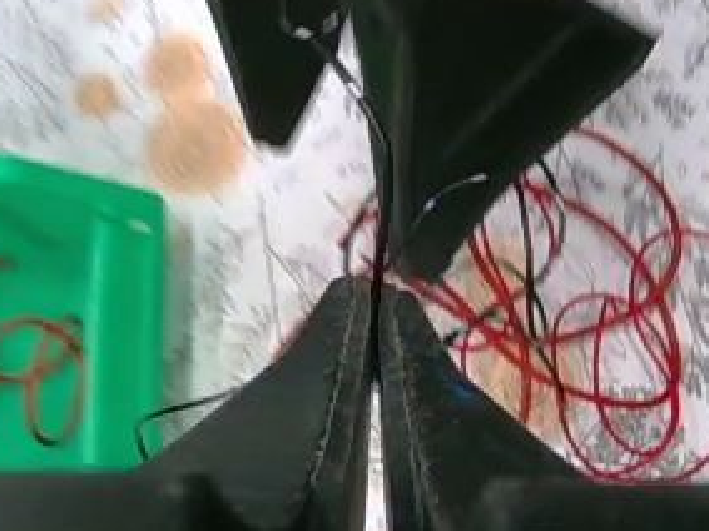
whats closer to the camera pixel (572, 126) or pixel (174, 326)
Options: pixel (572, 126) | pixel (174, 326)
pixel (572, 126)
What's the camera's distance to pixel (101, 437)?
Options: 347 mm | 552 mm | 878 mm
347 mm
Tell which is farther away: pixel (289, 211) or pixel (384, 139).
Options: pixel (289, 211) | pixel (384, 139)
pixel (289, 211)
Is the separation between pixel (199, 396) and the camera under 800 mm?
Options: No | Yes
Yes
